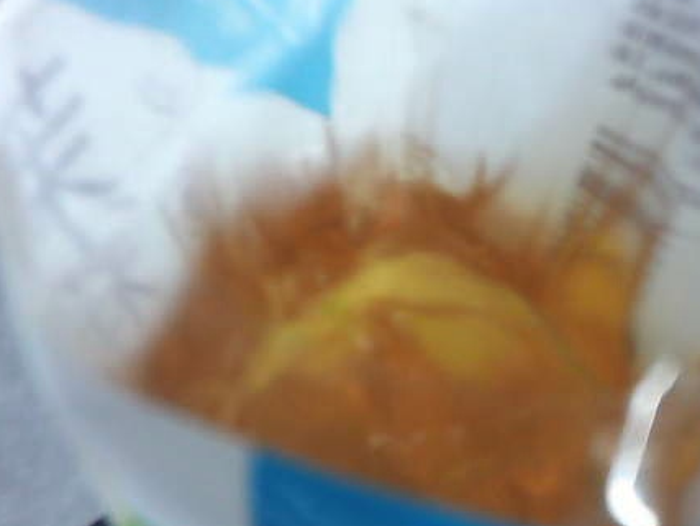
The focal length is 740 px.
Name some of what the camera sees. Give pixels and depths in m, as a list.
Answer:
- bottle (417, 344): 0.189 m

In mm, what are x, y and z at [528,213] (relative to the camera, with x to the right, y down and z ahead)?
(53, -15, 219)

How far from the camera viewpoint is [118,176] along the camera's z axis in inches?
8.80

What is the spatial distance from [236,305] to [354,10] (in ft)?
0.344

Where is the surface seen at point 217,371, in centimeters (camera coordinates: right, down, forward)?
(-3.2, 2.6, 18.6)

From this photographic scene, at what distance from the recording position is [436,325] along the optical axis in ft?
0.640

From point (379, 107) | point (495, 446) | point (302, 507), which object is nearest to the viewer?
point (302, 507)

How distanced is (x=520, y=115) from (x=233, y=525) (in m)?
0.166

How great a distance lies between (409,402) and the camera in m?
0.174

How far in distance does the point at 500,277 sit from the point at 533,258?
0.012 m

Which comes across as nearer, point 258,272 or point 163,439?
point 163,439

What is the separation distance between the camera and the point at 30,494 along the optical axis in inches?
17.57

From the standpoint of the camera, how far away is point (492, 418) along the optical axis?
17.6cm

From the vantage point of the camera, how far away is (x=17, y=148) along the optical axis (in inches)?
9.12

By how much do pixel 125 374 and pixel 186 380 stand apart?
0.017 m

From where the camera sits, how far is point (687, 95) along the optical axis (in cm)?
23.0

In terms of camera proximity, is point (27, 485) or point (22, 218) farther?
point (27, 485)

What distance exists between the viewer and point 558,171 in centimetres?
22.2
